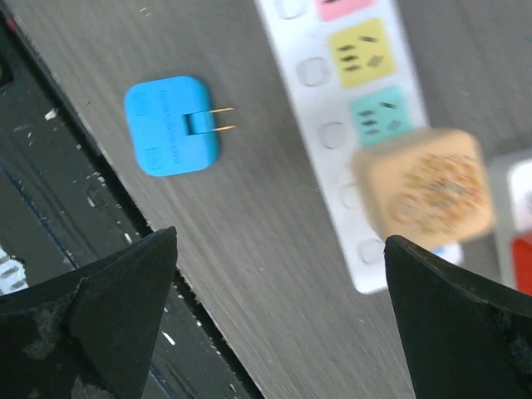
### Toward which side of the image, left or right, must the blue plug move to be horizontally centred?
right

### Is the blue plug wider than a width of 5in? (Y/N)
N.

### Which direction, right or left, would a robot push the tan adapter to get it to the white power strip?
left

